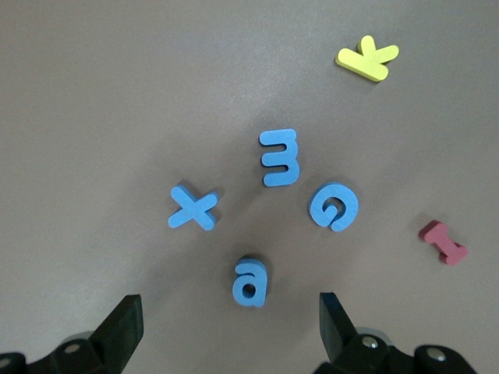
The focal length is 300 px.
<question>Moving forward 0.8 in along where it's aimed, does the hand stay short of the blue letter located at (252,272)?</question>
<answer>yep</answer>
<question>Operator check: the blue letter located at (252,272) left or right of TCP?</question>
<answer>Right, I think.</answer>
